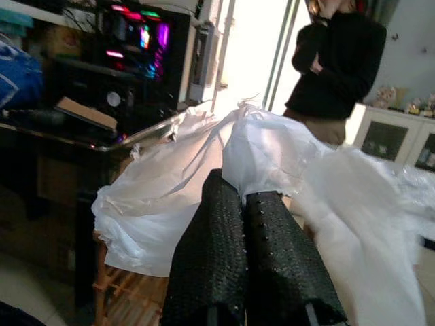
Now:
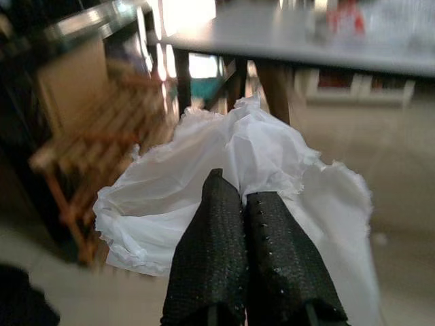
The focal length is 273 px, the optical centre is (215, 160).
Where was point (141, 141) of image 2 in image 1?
hidden
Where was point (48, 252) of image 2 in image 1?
[59, 315]
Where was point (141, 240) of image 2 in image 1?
on the gripper
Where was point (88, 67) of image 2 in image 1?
hidden
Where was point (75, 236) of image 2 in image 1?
[99, 305]
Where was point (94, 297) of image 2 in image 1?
out of view
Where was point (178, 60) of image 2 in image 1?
hidden
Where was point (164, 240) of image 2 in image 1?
moved
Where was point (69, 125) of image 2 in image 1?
hidden
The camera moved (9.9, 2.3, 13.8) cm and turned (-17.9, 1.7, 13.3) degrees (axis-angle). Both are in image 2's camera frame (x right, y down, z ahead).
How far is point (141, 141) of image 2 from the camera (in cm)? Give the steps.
In image 1: hidden, so can't triangulate
Depth by eye ≈ 72.1 cm
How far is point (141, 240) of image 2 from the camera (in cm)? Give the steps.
In image 1: it moves with the camera, so can't triangulate
Depth by eye ≈ 10.6 cm
